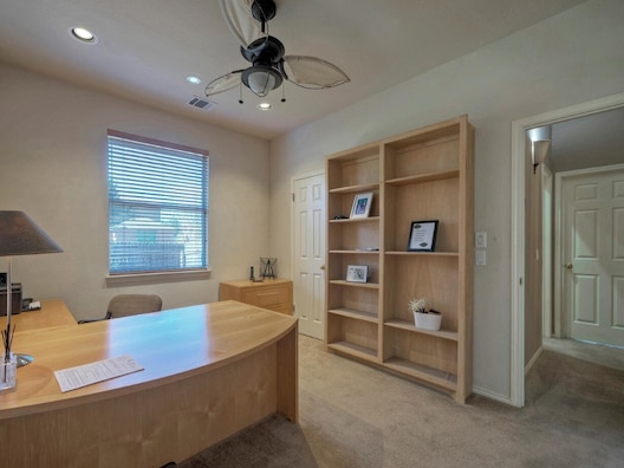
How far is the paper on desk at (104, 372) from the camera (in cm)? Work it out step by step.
Edges: (56, 382), (138, 362)
Real span ~ 33.1 cm
Apparent span = sqrt((138 - 56)**2 + (382 - 362)**2) = 84 px
Focal length ~ 300 px
Distance from the camera = focal length * real span / apparent span = 300 * 33.1 / 84 = 118.2 cm
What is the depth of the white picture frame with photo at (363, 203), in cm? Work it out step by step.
Edges: (364, 192), (358, 218)
Real span ~ 29.6 cm
Apparent span = sqrt((364 - 358)**2 + (218 - 192)**2) = 27 px
Distance from the camera = focal length * real span / apparent span = 300 * 29.6 / 27 = 328.9 cm
